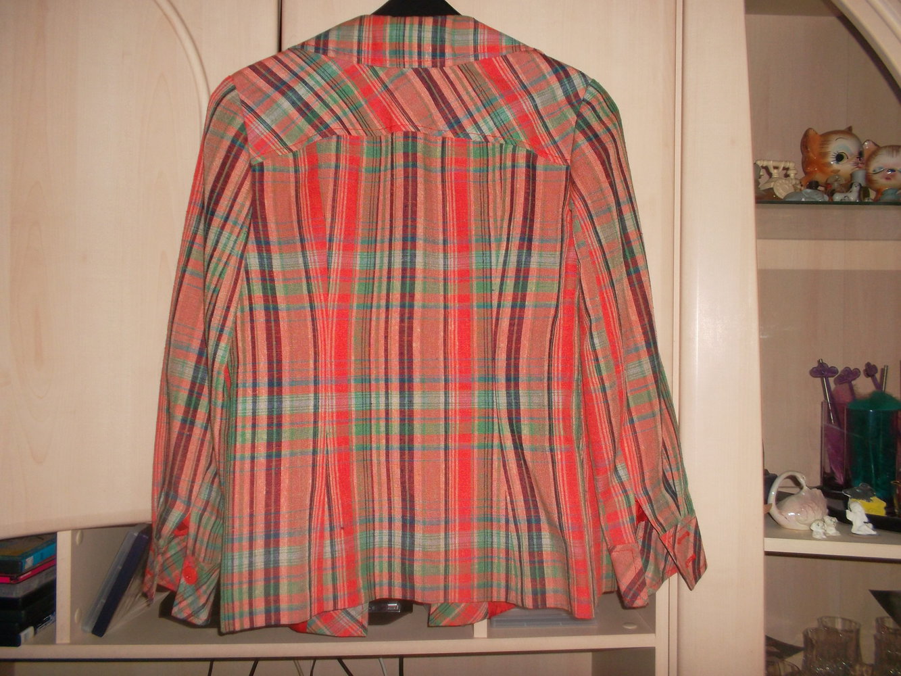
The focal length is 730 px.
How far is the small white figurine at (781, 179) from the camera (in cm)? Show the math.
Edges: (755, 179), (799, 179)
Real span ≈ 5.9 cm
Span in pixels = 799 - 755 = 44 px
Depth = focal length * real span / span in pixels = 730 * 5.9 / 44 = 97.9 cm
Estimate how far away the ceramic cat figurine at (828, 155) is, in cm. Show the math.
Edges: (829, 131), (829, 193)
Real span ≈ 8.4 cm
Span in pixels = 193 - 131 = 62 px
Depth = focal length * real span / span in pixels = 730 * 8.4 / 62 = 98.9 cm
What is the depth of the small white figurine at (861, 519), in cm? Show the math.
Edges: (849, 499), (869, 535)
Real span ≈ 5.5 cm
Span in pixels = sqrt((869 - 849)^2 + (535 - 499)^2) = 41 px
Depth = focal length * real span / span in pixels = 730 * 5.5 / 41 = 97.9 cm
